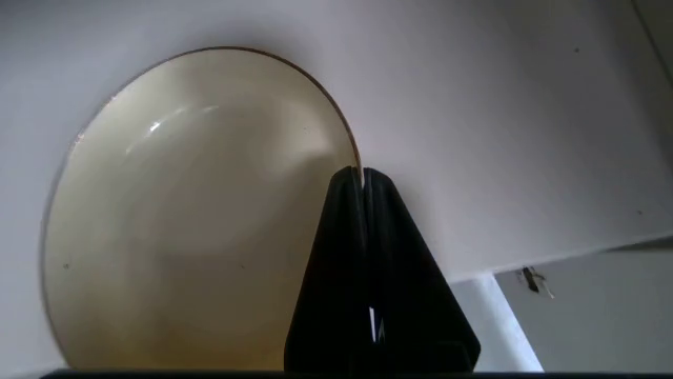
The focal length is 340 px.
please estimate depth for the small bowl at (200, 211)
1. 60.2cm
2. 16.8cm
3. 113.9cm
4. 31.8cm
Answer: 2
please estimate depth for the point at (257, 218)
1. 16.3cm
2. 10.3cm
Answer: 1
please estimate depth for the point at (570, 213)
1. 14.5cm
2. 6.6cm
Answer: 1
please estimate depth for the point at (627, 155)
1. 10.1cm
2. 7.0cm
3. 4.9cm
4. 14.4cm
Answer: 4
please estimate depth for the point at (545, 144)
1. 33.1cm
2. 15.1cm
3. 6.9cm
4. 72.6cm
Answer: 2
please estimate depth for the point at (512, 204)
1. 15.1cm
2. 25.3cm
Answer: 1
